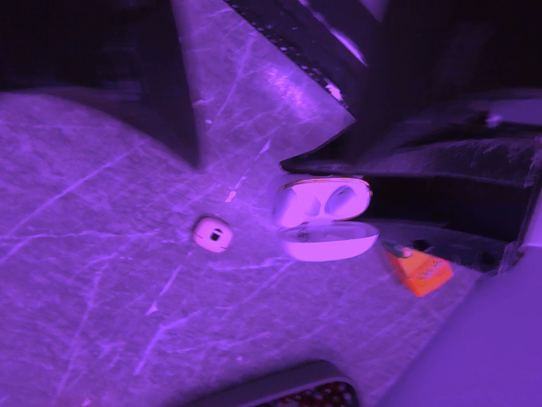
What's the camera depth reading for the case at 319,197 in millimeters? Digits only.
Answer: 171
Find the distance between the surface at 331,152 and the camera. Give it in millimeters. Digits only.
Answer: 192
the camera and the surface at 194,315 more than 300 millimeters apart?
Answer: Yes.
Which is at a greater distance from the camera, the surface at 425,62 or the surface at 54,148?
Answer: surface at 54,148
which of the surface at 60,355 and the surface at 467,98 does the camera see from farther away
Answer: surface at 60,355
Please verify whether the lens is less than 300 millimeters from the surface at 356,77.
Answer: No.
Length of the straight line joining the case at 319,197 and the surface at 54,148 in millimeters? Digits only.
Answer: 394
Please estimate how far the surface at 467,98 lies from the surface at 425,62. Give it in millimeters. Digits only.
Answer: 14
